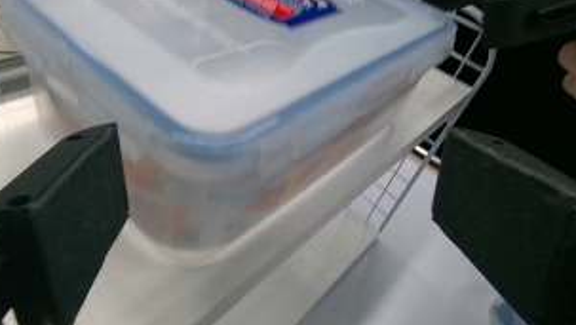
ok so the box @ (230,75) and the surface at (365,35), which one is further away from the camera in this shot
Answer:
the surface at (365,35)
